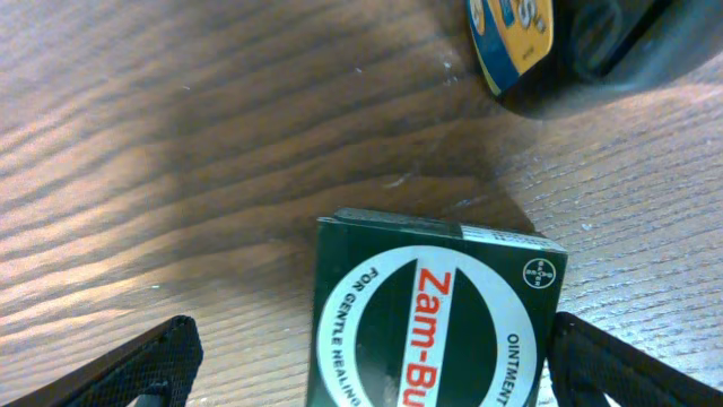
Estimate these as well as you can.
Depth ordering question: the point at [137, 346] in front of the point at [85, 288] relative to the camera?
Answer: yes
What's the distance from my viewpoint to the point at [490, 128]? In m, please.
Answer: 0.111
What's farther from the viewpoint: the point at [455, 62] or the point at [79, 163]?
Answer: point at [79, 163]
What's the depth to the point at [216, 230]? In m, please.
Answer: 0.130
